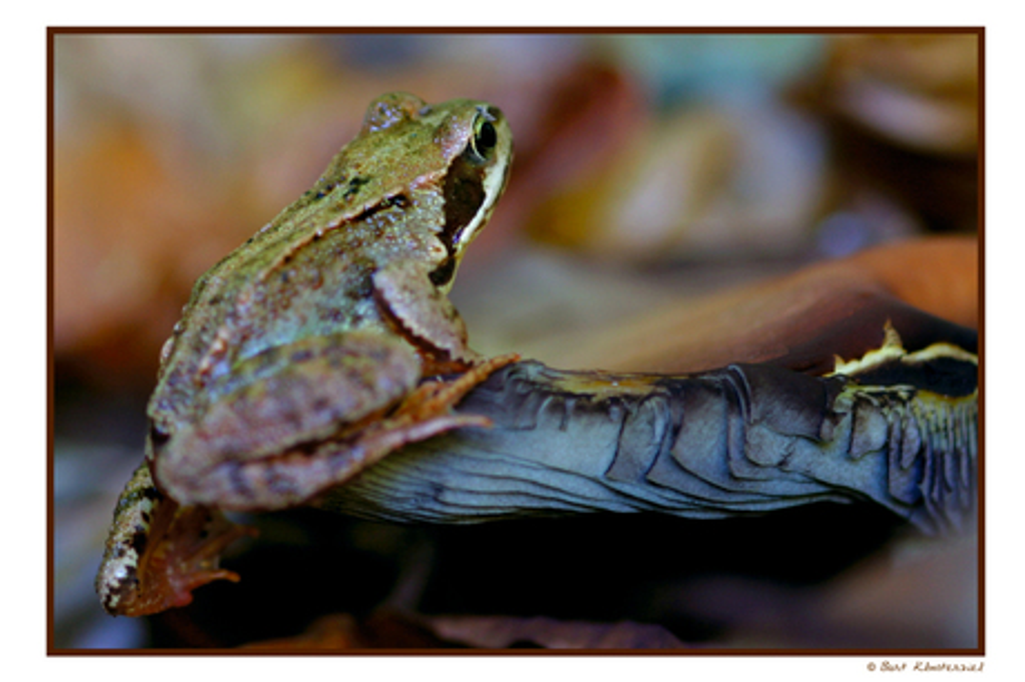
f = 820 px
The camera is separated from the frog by 64 mm.
